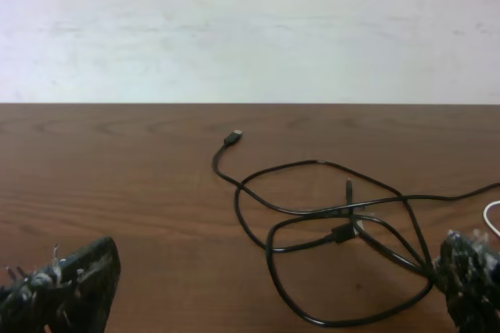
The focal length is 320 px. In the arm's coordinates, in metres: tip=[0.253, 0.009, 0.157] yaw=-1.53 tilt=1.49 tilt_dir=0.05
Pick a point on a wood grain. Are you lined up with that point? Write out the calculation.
Wood grain: pixel (82, 171)
Where the gripper would land if lowered vertically: below the image
Offset right in the image: about -0.267 m
Offset up in the image: about 0.296 m
Image right, in the arm's axes = (cos(yaw), sin(yaw)) = (cos(-1.53), sin(-1.53)) = (0.041, -0.999)
Image up, in the arm's axes = (-sin(yaw), cos(yaw)) = (0.999, 0.041)
Move = offset right * image right + offset up * image up = -0.267 * (0.041, -0.999) + 0.296 * (0.999, 0.041) = (0.285, 0.279) m
Goal = tip + move = (0.253, 0.009) + (0.285, 0.279) = (0.538, 0.288) m
Length of the move = sqrt(0.285^2 + 0.279^2) = 0.399 m
Lined up (within 0.02 m)? 0.399 >= 0.02, so no
